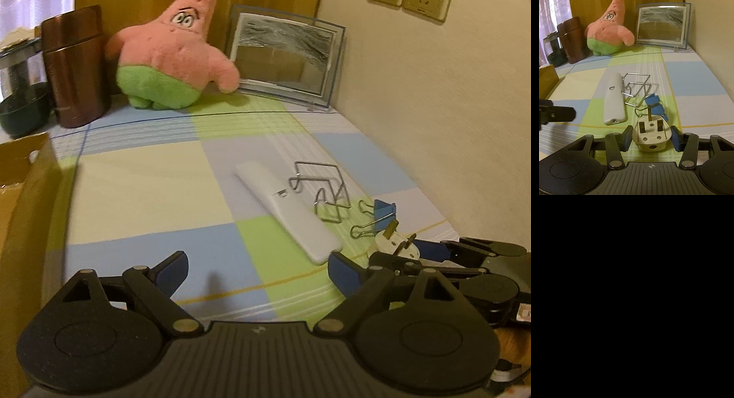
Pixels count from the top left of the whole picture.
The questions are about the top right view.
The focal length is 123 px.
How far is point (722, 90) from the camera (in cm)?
22.9
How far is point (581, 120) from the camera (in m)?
0.202
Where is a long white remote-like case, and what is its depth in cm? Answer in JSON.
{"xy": [614, 100], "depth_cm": 22.0}
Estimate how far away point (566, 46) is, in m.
0.388
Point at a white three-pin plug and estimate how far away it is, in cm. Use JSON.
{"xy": [652, 135], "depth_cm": 12.6}
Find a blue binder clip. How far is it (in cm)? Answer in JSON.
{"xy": [657, 104], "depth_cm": 16.2}
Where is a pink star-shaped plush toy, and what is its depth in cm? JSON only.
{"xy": [607, 34], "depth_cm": 35.6}
